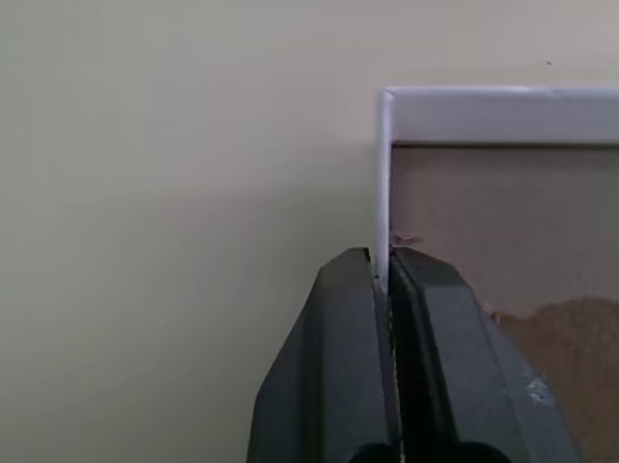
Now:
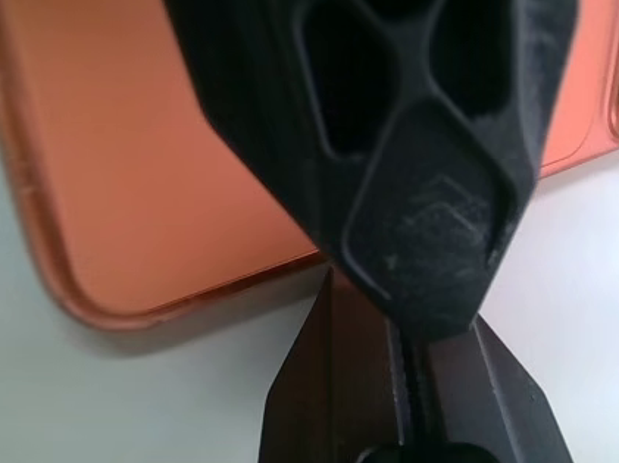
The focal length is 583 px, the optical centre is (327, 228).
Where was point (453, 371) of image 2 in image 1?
on the gripper
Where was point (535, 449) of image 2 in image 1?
on the gripper
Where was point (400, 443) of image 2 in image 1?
on the gripper
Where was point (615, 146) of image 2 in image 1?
out of view
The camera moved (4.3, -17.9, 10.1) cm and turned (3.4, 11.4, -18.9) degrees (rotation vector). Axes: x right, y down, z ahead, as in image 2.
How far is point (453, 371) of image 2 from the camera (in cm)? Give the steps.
Match in image 1: it moves with the camera, so can't triangulate
Depth by eye ≈ 6.4 cm
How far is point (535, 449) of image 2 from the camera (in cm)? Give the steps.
Match in image 1: it moves with the camera, so can't triangulate
Depth by eye ≈ 5.9 cm
